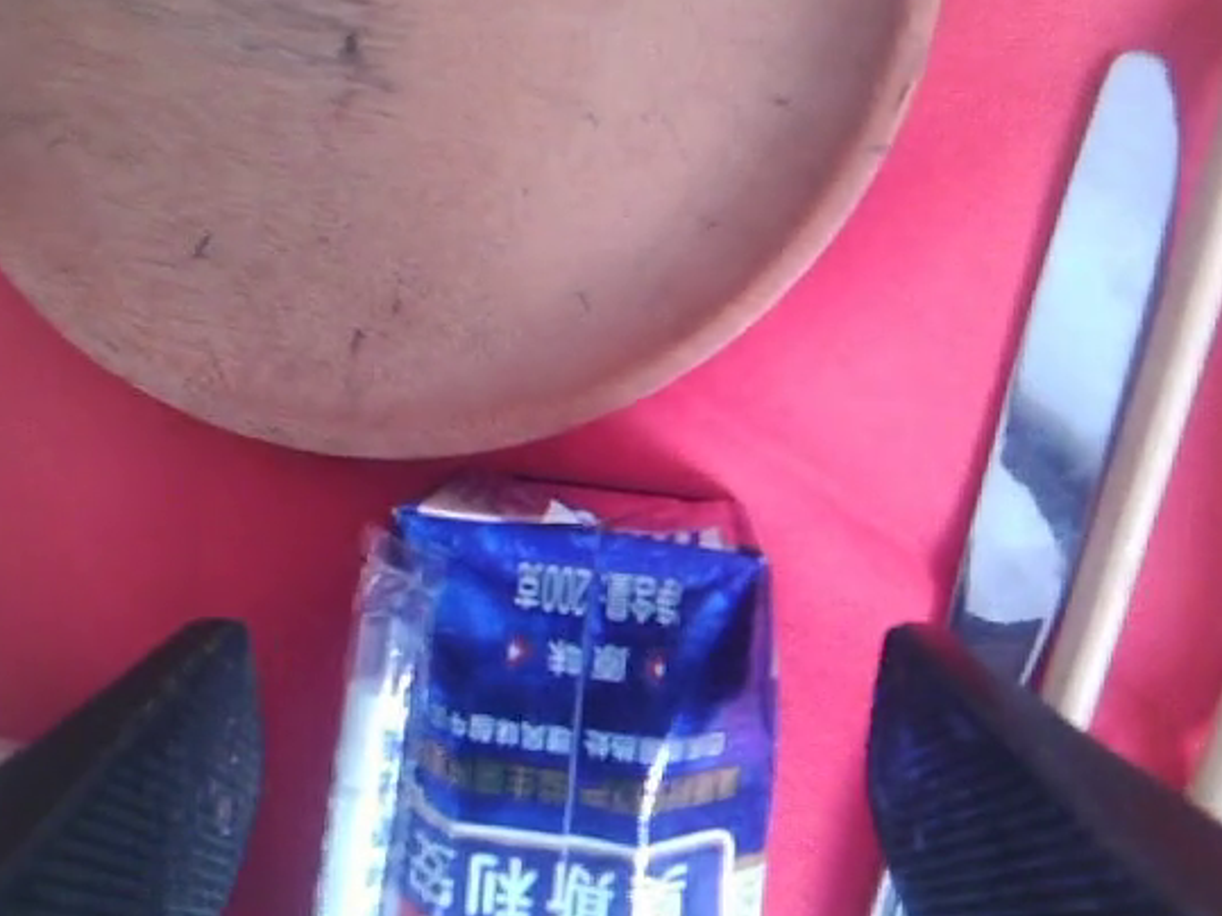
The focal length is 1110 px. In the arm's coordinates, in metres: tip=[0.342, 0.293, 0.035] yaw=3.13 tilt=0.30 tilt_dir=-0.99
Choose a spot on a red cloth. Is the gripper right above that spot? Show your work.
Red cloth: at (37, 520)
Spot straight below the gripper: (576, 699)
Offset right in the picture ≈ -0.093 m
Offset up in the picture ≈ 0.005 m
Picture right, in the arm's axes = (cos(yaw), sin(yaw)) = (cos(3.13), sin(3.13)) = (-1.000, 0.012)
Picture up, in the arm's axes = (-sin(yaw), cos(yaw)) = (-0.012, -1.000)
Move = offset right × picture right + offset up × picture up = -0.093 × (-1.000, 0.012) + 0.005 × (-0.012, -1.000) = (0.093, -0.006) m
New position = tip + move = (0.342, 0.293) + (0.093, -0.006) = (0.435, 0.287) m
Distance to move = √(0.093² + (-0.006)²) = 0.093 m
Lined up (within 0.02 m)? 0.093 ≥ 0.02, so no
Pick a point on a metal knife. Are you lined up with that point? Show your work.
Metal knife: at (1096, 293)
Spot straight below the gripper: (576, 699)
Offset right in the picture ≈ 0.064 m
Offset up in the picture ≈ 0.046 m
Picture right, in the arm's axes = (cos(yaw), sin(yaw)) = (cos(3.13), sin(3.13)) = (-1.000, 0.012)
Picture up, in the arm's axes = (-sin(yaw), cos(yaw)) = (-0.012, -1.000)
Move = offset right × picture right + offset up × picture up = 0.064 × (-1.000, 0.012) + 0.046 × (-0.012, -1.000) = (-0.065, -0.045) m
New position = tip + move = (0.342, 0.293) + (-0.065, -0.045) = (0.277, 0.248) m
Distance to move = √((-0.065)² + (-0.045)²) = 0.079 m
Lined up (within 0.02 m)? 0.079 ≥ 0.02, so no
